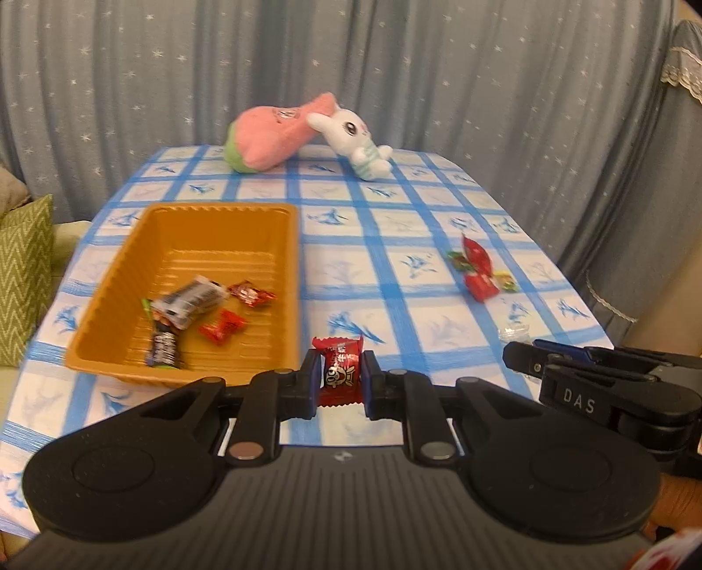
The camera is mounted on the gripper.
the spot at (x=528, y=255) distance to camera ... 521 millimeters
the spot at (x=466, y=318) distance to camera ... 392 millimeters
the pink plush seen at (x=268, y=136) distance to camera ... 560 millimeters
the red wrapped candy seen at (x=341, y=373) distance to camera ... 142 millimeters
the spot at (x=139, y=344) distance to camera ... 298 millimeters
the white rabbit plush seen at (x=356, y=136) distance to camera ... 581 millimeters
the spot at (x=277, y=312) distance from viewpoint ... 330 millimeters
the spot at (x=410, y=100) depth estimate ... 800 millimeters
